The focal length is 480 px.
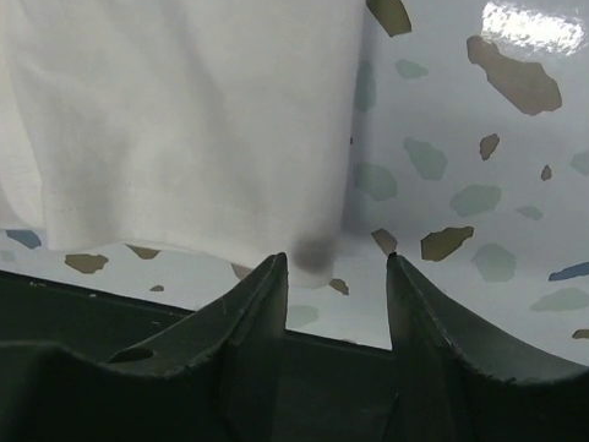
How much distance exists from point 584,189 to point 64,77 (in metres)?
0.159

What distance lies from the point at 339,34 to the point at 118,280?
5.41 inches

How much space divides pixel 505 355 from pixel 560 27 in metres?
0.085

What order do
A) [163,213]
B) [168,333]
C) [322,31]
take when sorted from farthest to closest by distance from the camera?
[163,213], [322,31], [168,333]

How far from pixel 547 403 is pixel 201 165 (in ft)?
0.438

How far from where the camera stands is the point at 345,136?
0.140m

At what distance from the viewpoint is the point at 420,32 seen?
11.9 centimetres

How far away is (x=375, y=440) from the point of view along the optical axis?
0.774ft

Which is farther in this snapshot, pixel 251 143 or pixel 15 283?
pixel 15 283

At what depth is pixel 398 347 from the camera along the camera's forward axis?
11.7cm

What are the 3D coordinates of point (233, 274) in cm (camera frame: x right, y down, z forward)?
(-2.3, 2.1, 18.9)

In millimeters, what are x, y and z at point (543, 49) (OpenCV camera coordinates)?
(63, -43, 114)

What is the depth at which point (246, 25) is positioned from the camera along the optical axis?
12.7 cm

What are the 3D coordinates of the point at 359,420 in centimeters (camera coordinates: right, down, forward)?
(3.1, 9.6, 23.0)

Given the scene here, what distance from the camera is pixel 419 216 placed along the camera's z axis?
15.5 centimetres

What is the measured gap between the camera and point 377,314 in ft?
0.616

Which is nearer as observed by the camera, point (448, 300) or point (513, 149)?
point (448, 300)

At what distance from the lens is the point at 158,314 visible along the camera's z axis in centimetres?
21.0

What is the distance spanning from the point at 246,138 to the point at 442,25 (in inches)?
2.58

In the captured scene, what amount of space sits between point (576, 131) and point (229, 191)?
4.21 inches

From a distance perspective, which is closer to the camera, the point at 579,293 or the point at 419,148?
the point at 419,148

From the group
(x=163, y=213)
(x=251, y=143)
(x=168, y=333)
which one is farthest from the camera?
(x=163, y=213)

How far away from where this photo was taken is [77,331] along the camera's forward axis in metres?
0.227
